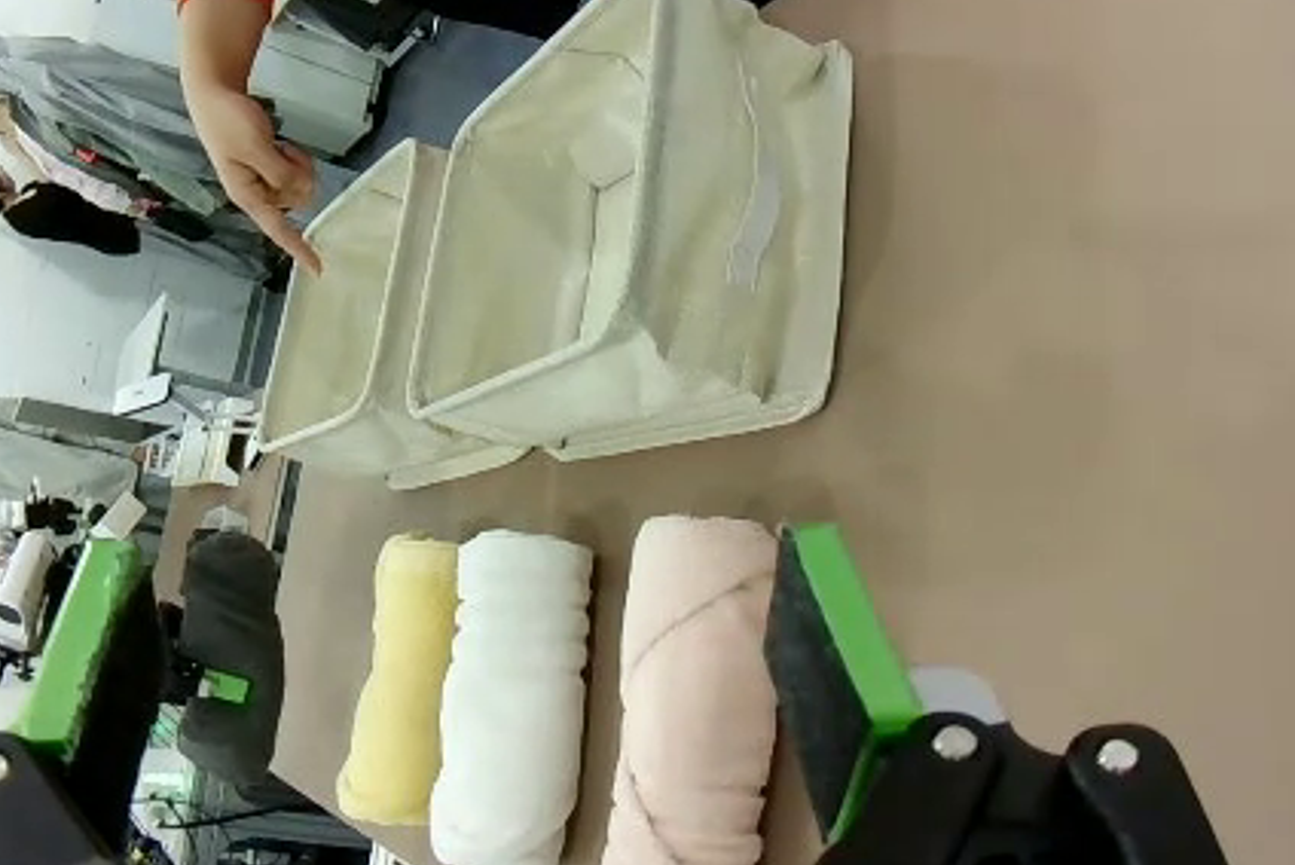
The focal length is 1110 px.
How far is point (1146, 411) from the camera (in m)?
0.369
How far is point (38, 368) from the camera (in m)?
5.119
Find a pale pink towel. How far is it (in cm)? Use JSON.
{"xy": [697, 735], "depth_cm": 46.7}
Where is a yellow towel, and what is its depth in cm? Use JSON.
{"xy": [392, 768], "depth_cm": 72.4}
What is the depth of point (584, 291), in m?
0.790
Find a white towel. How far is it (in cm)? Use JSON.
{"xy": [514, 692], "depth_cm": 61.2}
